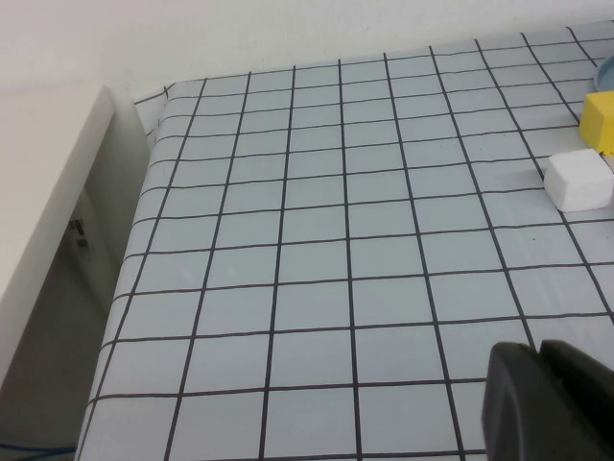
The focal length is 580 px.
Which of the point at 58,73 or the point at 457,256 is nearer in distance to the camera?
the point at 457,256

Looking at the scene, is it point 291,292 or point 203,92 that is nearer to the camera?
point 291,292

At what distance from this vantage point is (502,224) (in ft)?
1.297

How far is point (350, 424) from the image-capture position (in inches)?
11.71

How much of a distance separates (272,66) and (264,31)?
3.8cm

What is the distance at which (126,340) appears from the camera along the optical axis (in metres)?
0.354

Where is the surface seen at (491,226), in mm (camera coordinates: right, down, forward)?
(123, -7, 395)

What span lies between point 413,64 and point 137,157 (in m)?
0.323

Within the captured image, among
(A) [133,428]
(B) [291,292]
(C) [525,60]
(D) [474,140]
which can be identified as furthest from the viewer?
(C) [525,60]

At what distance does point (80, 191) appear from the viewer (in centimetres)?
50.4

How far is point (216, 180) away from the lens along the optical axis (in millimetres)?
467

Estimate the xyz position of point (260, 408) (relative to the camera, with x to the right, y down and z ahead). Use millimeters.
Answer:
(-26, 91, 309)

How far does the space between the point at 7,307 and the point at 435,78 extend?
0.409 m

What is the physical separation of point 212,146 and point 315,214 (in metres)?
0.137

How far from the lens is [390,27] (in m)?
0.583

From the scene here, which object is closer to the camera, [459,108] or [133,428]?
[133,428]

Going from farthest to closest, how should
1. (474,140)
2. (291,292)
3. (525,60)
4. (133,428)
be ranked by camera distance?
(525,60)
(474,140)
(291,292)
(133,428)

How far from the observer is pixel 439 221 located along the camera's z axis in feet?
1.320

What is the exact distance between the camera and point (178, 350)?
1.129ft

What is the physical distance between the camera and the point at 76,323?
2.053 feet

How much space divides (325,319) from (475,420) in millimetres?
101

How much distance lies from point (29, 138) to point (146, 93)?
134mm

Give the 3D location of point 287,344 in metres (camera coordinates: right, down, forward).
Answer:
(-0.013, 0.063, 0.339)
